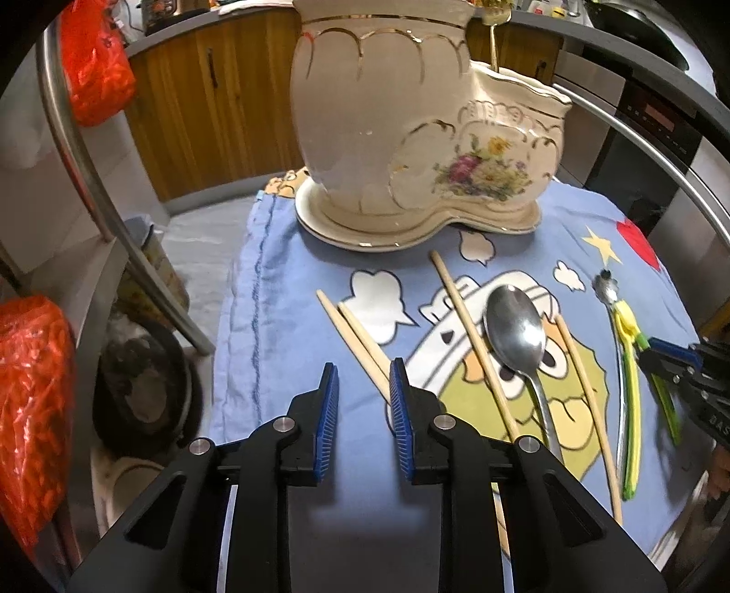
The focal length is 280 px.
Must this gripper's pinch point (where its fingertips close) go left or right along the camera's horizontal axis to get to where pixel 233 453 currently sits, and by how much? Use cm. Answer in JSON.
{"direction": "left", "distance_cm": 3.8}

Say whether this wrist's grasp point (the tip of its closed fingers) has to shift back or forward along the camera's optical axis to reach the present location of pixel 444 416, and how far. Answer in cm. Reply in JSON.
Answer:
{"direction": "back", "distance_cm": 5.2}

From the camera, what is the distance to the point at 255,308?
144 mm

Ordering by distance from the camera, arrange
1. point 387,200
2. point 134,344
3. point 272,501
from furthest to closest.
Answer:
1. point 134,344
2. point 387,200
3. point 272,501

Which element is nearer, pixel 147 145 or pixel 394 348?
pixel 394 348

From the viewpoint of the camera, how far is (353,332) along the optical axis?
0.14 m

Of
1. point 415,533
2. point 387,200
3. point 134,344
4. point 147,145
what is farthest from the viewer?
point 147,145

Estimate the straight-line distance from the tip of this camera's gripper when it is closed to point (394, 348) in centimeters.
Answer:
2.2

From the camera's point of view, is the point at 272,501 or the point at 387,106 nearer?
the point at 272,501

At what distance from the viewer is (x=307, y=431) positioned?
0.247 feet

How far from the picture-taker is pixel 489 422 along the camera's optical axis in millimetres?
119

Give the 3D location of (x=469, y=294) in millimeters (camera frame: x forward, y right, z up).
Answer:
(163, 63, 4)

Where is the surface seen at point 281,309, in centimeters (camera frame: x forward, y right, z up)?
(14.8, -4.6, -0.5)

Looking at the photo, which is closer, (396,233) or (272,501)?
(272,501)

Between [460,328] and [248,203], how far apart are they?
1.10m

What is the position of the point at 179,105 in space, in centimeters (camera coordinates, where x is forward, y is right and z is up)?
(61.7, -63.2, 66.4)

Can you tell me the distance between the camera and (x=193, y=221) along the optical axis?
3.173ft

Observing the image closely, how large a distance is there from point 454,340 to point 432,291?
1.31 inches

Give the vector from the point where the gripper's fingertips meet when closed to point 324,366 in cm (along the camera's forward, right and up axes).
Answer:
(0.3, -2.0, 0.3)

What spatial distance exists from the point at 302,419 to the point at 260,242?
124 mm

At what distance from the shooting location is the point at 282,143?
88.9 cm

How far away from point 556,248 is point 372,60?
7.89 inches

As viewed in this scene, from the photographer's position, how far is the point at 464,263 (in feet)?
0.58

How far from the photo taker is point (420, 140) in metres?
0.10

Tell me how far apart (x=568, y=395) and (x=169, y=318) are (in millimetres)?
552

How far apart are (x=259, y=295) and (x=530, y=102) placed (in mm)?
183

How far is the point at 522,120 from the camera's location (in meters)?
0.11
